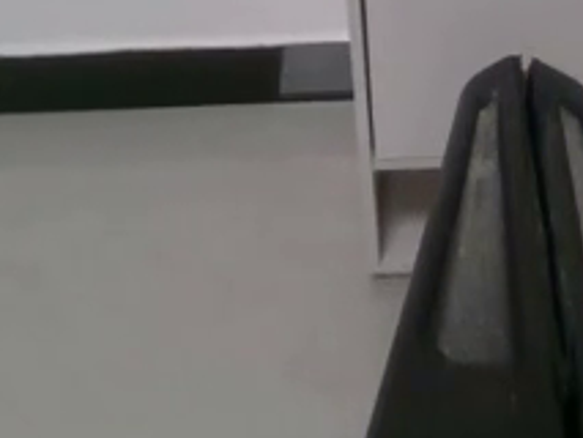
the point at (365,110) distance from viewpoint = 69.4 cm
distance from camera to the point at (182,359) = 84.3 cm
3D dist the point at (365,110) to the point at (80,286) = 36.9 cm
the point at (370,351) or the point at (212,121) farther away = The point at (212,121)
